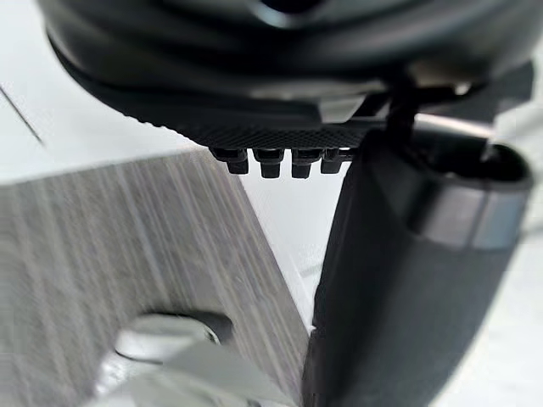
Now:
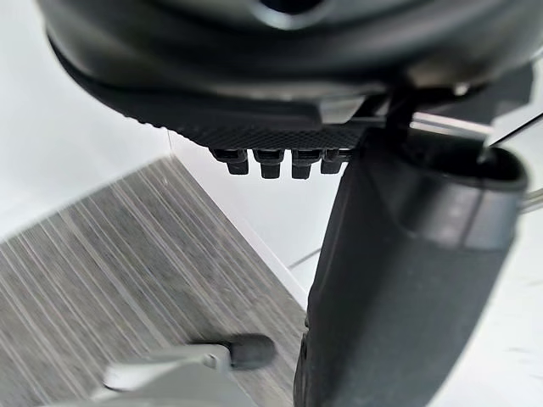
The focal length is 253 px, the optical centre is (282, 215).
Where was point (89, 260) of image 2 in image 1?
[128, 214]
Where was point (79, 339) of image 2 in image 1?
[96, 280]
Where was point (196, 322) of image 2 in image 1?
[202, 298]
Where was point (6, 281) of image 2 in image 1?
[51, 209]
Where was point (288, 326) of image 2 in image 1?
[284, 332]
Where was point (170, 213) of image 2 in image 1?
[209, 195]
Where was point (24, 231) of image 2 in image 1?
[81, 172]
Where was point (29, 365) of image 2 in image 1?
[44, 290]
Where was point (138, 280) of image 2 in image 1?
[164, 244]
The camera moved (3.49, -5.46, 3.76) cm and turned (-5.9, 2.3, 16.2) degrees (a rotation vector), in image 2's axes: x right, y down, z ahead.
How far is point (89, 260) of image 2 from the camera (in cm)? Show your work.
Match in image 1: (128, 214)
Lens distortion: small
Corrected for the turn = (128, 214) rotated by (5.9, -2.3, -16.2) degrees = (117, 233)
Disparity in x = 117 - 89 = 28 px
Pixels from centre = 117 - 282 = -165 px
Depth = (focal length * move right - pixels from centre * move ahead) / disparity = (253 * 3.49 - (-165) * 3.76) / 28 = (882.97 - (-620.4)) / 28 = 1503.37 / 28 = 53.7 cm
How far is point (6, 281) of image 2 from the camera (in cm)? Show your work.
Match in image 1: (51, 209)
Lens distortion: too large to triangulate
Depth ≈ 48.7 cm
